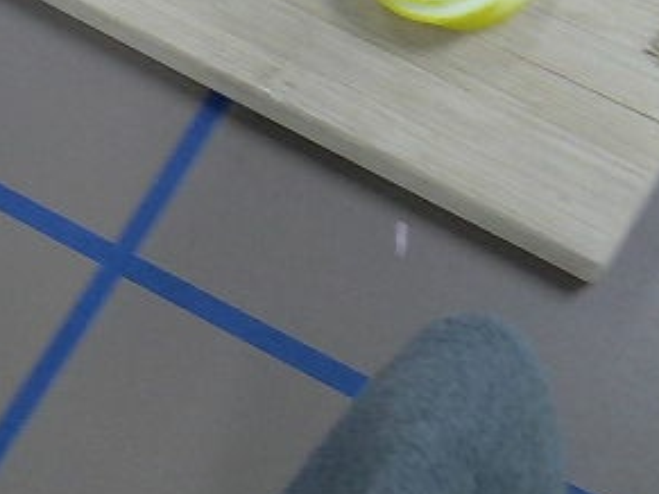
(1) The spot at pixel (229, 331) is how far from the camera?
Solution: The depth is 402 mm.
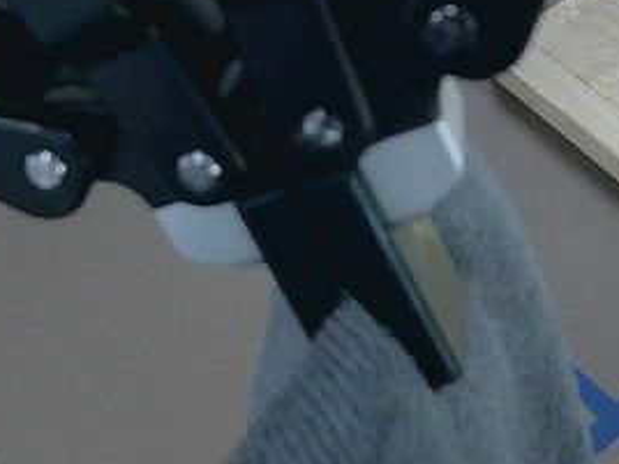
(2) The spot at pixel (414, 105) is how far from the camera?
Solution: The depth is 128 mm.
